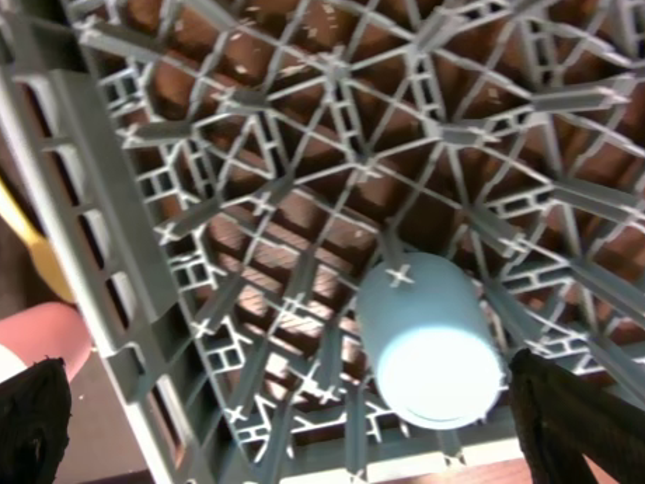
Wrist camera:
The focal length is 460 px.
How far forward is the cup @ (x=432, y=355), measured from the fingertips along where the gripper points? about 9.4 cm
Should the TCP slide left or right to align with the cup @ (x=432, y=355)? right
